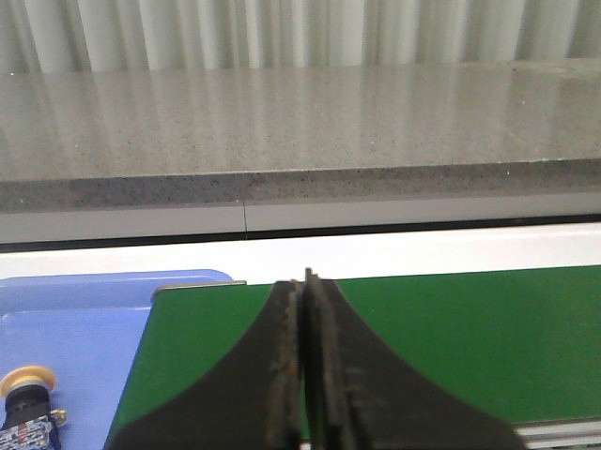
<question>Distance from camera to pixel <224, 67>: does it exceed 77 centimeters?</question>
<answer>yes</answer>
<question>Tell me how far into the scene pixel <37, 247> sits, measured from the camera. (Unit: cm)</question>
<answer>The depth is 58.5 centimeters.</answer>
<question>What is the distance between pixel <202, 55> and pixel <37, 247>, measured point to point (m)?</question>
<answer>Best guess: 0.603 meters.</answer>
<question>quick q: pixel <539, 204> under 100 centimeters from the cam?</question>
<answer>yes</answer>
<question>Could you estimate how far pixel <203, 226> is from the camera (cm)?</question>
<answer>59.2 centimeters.</answer>
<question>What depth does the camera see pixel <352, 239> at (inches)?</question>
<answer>I'd say 22.7 inches.</answer>
